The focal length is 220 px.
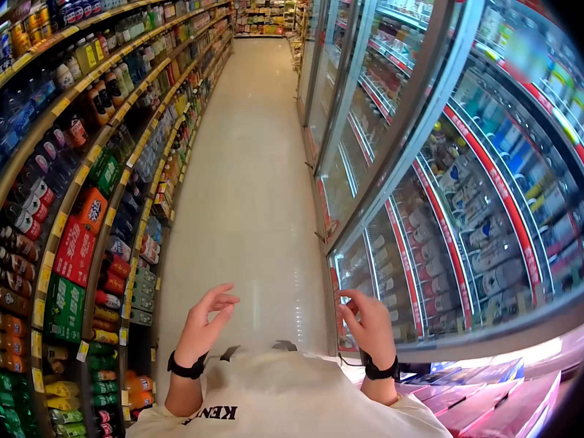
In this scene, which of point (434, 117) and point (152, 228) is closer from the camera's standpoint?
point (434, 117)

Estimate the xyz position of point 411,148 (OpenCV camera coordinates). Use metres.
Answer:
(0.420, -0.240, 0.671)

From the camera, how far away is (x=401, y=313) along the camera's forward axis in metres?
0.78

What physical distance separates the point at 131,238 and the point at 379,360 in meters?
1.26

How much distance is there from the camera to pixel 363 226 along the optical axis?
1.15 m

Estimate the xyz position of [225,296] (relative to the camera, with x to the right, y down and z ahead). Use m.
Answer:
(-0.110, 0.132, 0.349)

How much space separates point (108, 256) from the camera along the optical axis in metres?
0.76

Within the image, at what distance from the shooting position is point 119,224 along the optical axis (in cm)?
90.5

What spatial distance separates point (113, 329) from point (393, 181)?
1.44 m

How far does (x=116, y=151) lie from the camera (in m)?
0.81

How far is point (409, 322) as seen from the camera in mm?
683

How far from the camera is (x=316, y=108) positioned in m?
1.93

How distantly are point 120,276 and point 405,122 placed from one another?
134.2 centimetres

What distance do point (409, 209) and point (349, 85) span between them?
795 millimetres

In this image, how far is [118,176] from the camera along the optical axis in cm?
82.4

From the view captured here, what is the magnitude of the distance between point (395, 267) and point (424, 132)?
0.59 meters

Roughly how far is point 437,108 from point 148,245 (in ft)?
5.29

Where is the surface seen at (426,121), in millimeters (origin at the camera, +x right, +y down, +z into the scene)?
(435, -304, 572)

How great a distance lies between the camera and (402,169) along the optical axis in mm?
777
